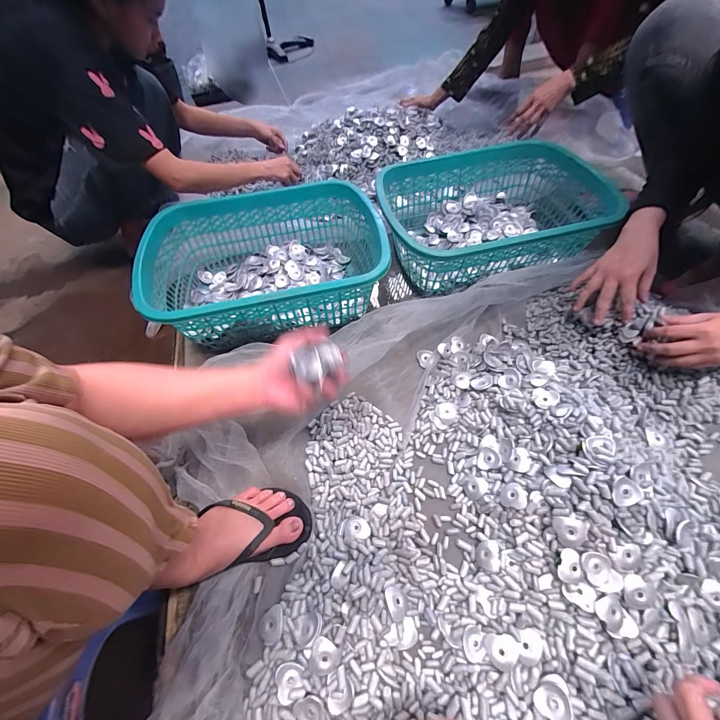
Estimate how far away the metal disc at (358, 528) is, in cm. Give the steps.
Endpoints: (343, 530), (371, 530)
True span ≈ 4.0 cm
Span in pixels = 371 - 343 = 28 px
Focal length ≈ 330 px
Distance = focal length × true span / span in pixels = 330 × 4.0 / 28 = 47.1 cm
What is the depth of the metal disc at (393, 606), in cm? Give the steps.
Endpoints: (390, 586), (401, 621)
True span ≈ 4.7 cm
Span in pixels = √((401 - 390)² + (621 - 586)²) = 37 px
Distance = focal length × true span / span in pixels = 330 × 4.7 / 37 = 41.9 cm
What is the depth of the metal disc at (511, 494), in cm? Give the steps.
Endpoints: (499, 496), (527, 496)
True span ≈ 3.9 cm
Span in pixels = 527 - 499 = 28 px
Distance = focal length × true span / span in pixels = 330 × 3.9 / 28 = 46.0 cm
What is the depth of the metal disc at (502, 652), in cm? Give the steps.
Endpoints: (503, 633), (503, 670)
True span ≈ 4.4 cm
Span in pixels = 670 - 633 = 37 px
Distance = focal length × true span / span in pixels = 330 × 4.4 / 37 = 39.2 cm
